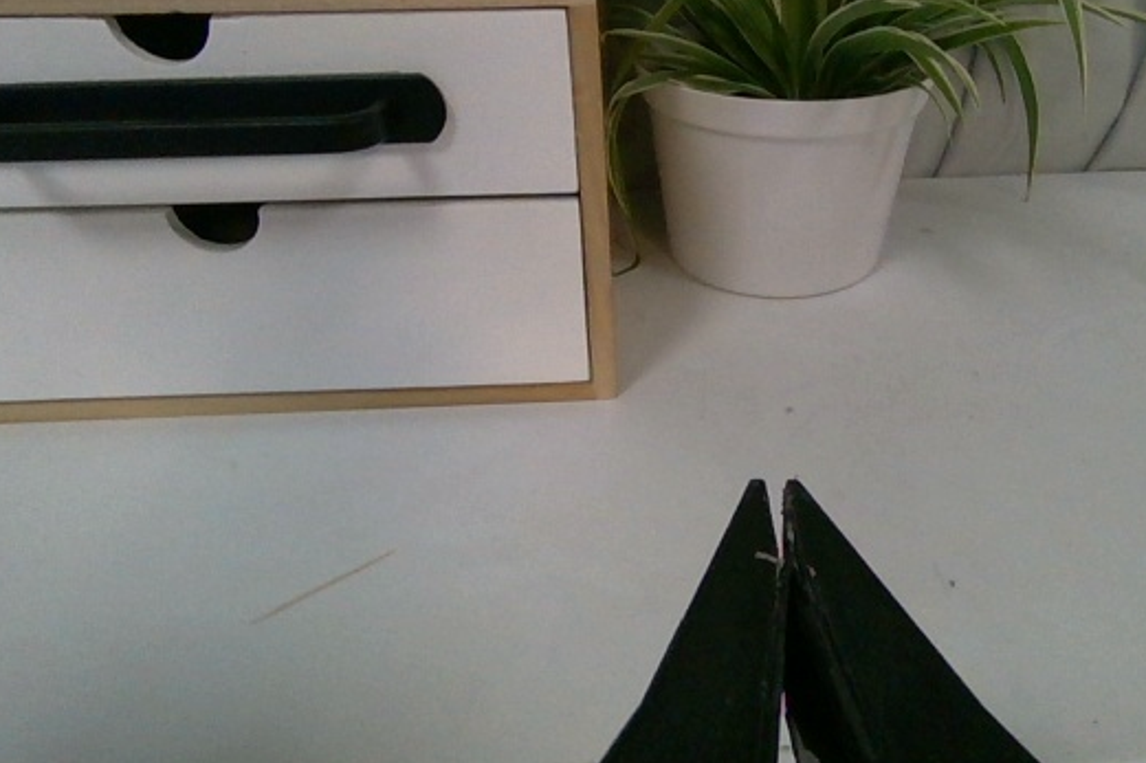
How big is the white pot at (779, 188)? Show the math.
True span ≈ 13.7 cm
Edge pixels: (663, 189), (894, 193)
Span in the image = √((894 - 663)² + (193 - 189)²) = 231 px
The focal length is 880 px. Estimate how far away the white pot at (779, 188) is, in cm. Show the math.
Distance = focal length · true span / span in the image = 880 · 13.7 / 231 = 52.2 cm
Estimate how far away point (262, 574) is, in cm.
35.3
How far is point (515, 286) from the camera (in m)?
0.405
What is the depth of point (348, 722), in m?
0.297
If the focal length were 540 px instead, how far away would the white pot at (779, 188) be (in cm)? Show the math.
Distance = focal length · true span / span in the image = 540 · 13.7 / 231 = 32.0 cm
